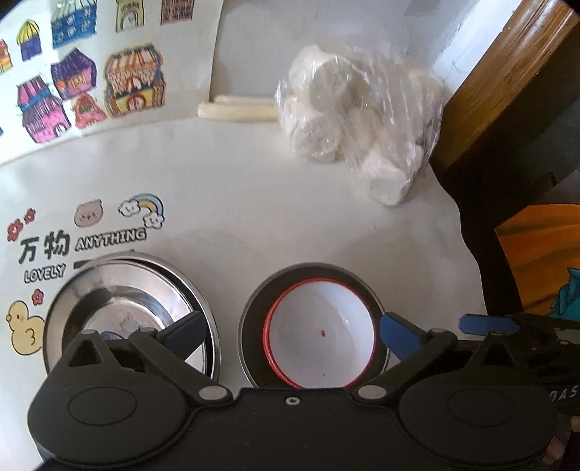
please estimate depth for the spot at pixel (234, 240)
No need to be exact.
Around 27 cm.
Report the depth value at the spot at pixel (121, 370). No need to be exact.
Around 6 cm.
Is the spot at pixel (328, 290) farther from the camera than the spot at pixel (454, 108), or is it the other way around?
The spot at pixel (454, 108).
